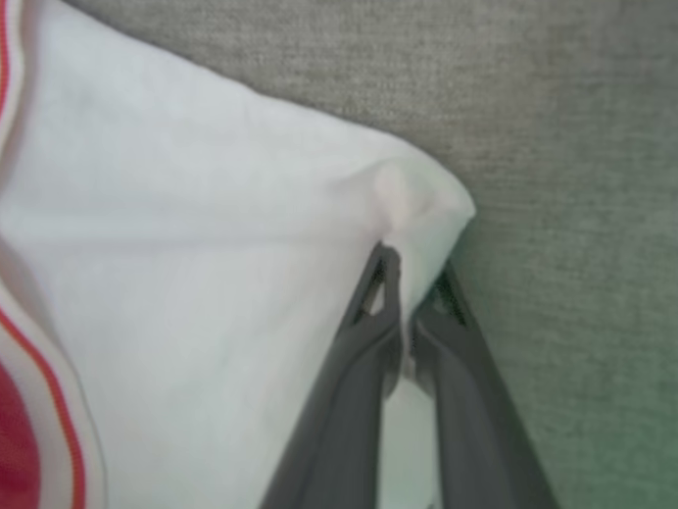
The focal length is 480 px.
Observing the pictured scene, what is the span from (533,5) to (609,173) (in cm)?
3.2

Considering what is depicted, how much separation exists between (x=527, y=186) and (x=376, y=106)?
0.034 m

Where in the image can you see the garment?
(186,268)

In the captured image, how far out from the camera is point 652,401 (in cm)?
8.4

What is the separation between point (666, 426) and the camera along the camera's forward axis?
84 mm

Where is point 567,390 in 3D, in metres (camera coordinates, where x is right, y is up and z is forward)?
(0.044, -0.026, 0.089)

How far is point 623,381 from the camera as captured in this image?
0.085 meters

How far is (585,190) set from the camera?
80mm

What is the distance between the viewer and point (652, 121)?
0.074 metres

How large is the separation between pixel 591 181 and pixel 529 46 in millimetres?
26

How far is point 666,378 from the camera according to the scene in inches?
3.24

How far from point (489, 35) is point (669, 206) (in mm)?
44

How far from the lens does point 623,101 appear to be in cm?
7.5

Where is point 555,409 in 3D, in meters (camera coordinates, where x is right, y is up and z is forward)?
(0.042, -0.030, 0.090)

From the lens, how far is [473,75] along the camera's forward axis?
0.276 feet
